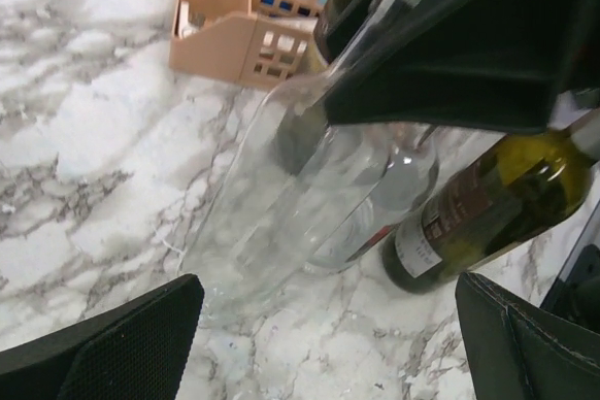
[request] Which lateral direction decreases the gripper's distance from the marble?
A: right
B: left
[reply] B
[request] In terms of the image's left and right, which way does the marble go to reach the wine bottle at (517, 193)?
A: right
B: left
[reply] A
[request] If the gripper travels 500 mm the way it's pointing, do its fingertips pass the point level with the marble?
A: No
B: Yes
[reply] B
